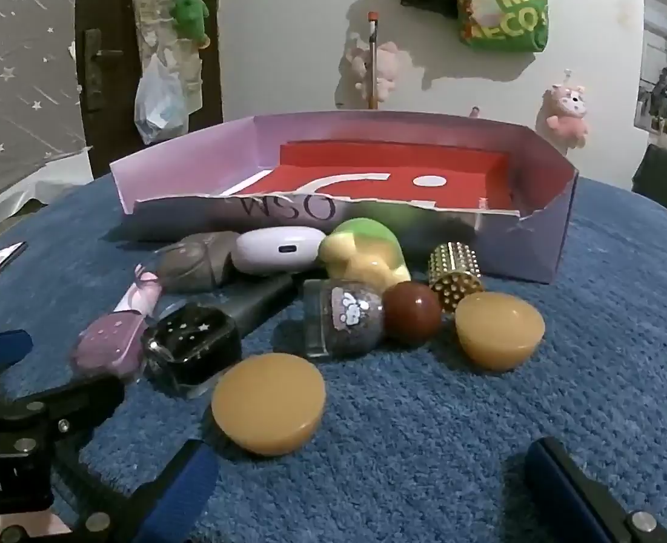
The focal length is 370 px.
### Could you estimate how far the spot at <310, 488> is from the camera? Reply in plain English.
9.8cm or so.

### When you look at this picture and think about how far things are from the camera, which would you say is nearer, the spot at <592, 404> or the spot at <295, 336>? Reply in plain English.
The spot at <592, 404> is the nearer one.

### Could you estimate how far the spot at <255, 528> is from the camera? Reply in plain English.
8.6cm.

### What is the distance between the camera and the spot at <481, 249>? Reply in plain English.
Depth: 18.9cm.

